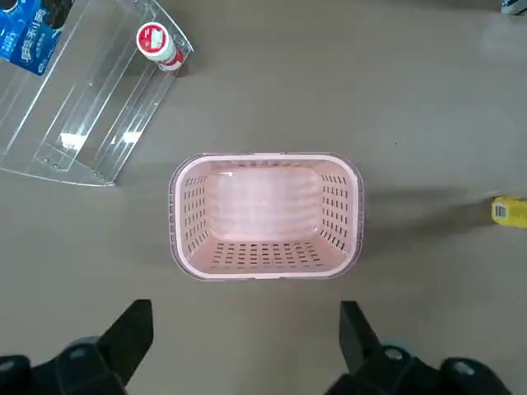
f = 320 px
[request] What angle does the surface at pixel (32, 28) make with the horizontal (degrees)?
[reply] 81
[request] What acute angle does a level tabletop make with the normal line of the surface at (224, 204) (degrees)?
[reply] 89
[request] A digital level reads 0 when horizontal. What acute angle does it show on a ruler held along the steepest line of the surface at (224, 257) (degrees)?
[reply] 85
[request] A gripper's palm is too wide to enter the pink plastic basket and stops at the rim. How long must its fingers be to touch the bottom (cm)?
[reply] 17
